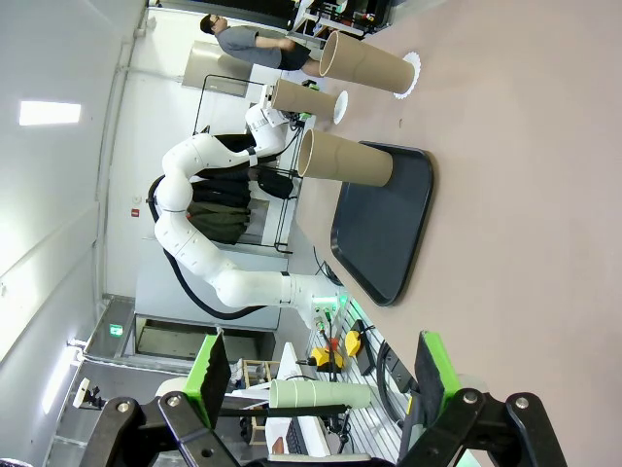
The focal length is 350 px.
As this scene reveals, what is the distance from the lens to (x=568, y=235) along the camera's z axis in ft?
0.895

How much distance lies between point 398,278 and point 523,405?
47.1 cm

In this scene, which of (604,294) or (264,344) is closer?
(604,294)

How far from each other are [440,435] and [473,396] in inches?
0.87

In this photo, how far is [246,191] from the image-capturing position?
4119mm

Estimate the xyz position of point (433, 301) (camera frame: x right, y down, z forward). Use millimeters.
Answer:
(167, 77, 461)

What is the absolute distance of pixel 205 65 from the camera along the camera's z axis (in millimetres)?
3726

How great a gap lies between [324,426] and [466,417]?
1.078m

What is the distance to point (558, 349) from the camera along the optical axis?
263 mm

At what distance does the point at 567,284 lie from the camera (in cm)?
26.8

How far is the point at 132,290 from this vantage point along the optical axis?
434.0 cm

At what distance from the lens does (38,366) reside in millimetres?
2249

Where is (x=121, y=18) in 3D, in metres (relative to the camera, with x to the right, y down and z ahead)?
(-2.089, -2.483, 2.898)

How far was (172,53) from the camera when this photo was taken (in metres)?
3.565

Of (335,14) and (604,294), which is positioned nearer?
(604,294)

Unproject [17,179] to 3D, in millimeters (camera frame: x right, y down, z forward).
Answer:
(-2072, -461, 1819)

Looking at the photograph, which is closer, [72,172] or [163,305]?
[72,172]

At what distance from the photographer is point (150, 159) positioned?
388.5cm

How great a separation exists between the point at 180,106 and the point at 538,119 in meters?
4.222

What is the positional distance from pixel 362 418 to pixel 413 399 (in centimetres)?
29.6

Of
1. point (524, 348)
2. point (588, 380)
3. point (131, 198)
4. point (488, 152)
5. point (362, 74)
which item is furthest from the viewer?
point (131, 198)

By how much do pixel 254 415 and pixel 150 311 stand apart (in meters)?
4.104

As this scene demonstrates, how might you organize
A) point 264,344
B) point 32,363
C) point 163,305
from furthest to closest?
point 264,344 > point 163,305 > point 32,363
